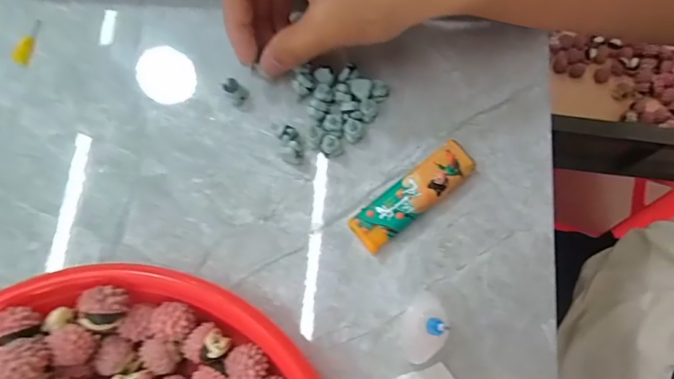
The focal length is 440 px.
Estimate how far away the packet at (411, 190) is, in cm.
25.0
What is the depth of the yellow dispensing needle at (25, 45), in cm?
27.0
